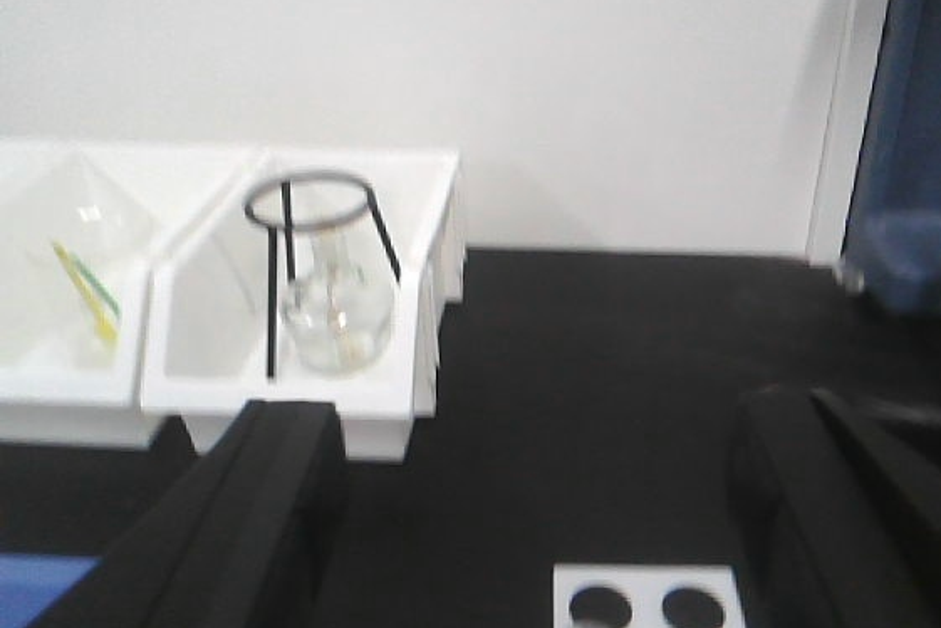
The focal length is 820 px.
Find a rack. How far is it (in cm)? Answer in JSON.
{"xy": [646, 608], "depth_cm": 30.2}
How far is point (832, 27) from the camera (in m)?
0.633
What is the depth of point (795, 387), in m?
0.565
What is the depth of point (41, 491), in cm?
48.6
